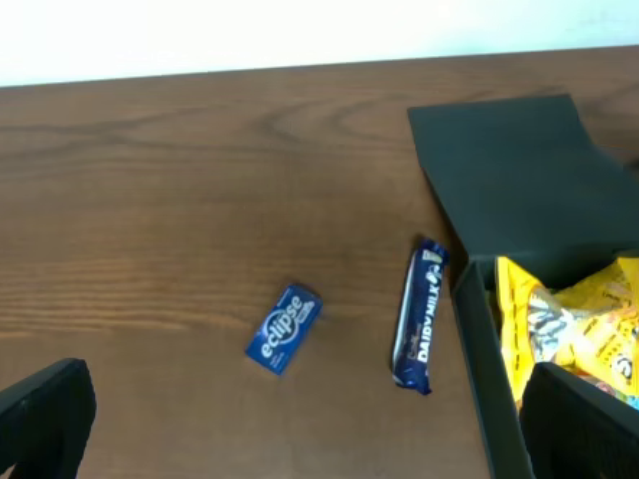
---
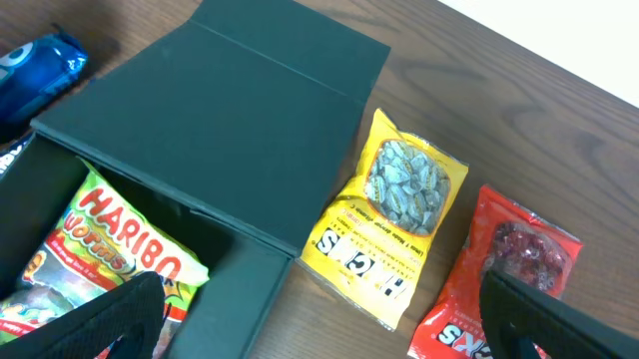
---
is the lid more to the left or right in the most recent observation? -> Left.
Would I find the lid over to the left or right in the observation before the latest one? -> Right.
